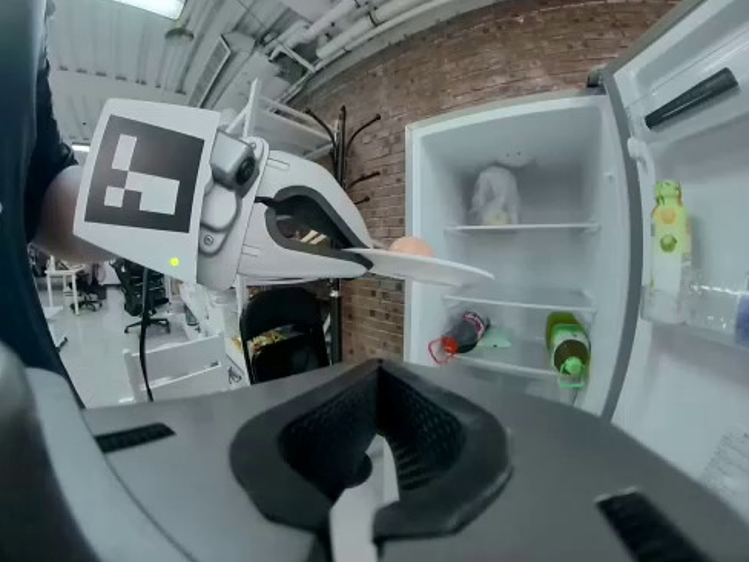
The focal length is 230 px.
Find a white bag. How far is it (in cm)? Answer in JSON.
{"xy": [496, 191], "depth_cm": 66.4}
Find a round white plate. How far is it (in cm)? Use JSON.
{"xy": [390, 264], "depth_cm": 19.7}
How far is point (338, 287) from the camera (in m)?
0.985
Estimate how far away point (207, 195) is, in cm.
12.0
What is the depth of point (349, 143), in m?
0.903
